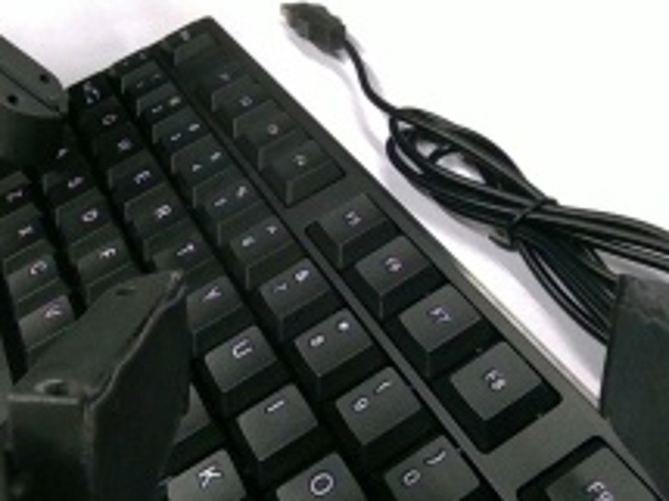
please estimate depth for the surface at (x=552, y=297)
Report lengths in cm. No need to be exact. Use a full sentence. The z-distance from the camera to the surface at (x=552, y=297) is 17 centimetres.
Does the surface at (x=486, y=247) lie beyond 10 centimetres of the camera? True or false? True.
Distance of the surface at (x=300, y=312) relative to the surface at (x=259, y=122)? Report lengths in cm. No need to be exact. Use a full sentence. The estimated distance from the surface at (x=300, y=312) to the surface at (x=259, y=122) is 7 centimetres.
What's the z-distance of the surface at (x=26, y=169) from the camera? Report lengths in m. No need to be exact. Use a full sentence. The camera sees the surface at (x=26, y=169) at a depth of 0.22 metres.
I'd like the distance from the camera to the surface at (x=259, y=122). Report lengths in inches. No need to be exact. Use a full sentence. The depth of the surface at (x=259, y=122) is 8 inches.
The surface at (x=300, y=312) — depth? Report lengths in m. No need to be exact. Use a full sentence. The surface at (x=300, y=312) sits 0.16 metres from the camera.
